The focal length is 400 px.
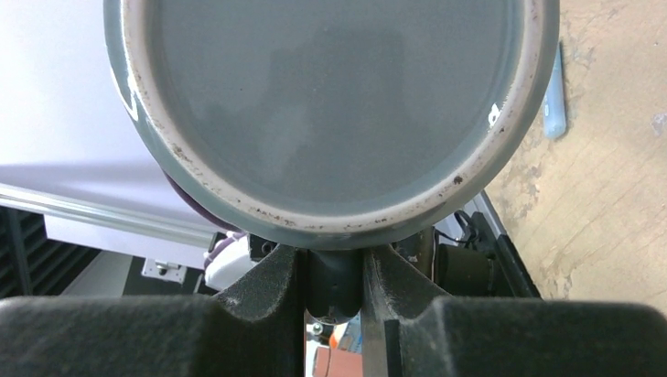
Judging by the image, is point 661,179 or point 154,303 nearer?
point 154,303

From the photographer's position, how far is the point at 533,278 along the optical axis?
385 millimetres

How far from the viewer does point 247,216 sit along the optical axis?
0.309 ft

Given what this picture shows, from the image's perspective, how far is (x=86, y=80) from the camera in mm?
675

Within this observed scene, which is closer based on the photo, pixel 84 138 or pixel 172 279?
pixel 84 138

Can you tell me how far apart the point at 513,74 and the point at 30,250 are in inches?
135.49

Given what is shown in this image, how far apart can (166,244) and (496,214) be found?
0.745 meters

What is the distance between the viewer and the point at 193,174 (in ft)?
0.302

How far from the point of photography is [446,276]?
426 millimetres

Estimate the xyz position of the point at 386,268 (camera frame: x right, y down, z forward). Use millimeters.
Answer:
(13, 19, 95)

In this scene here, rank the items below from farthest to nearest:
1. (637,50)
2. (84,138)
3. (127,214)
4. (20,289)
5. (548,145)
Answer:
(20,289), (127,214), (84,138), (548,145), (637,50)

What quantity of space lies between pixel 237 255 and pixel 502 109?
414 millimetres

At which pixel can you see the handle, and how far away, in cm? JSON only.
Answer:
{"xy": [335, 284], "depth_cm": 11.4}

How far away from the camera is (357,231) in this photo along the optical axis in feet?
0.315

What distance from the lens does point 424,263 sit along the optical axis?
1.346 feet

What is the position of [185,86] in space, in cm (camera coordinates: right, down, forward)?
(-3.5, -2.4, 9.5)

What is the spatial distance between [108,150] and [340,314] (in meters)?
0.758

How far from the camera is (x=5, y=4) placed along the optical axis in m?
0.623
